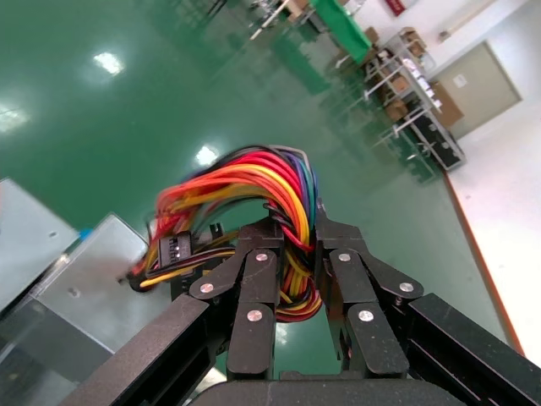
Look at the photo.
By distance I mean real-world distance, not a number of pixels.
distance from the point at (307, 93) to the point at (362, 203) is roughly 1.3 meters
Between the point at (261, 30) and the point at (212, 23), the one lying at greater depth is the point at (261, 30).
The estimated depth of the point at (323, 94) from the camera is 4.5 meters.
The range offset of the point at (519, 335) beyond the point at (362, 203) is 0.6 meters.
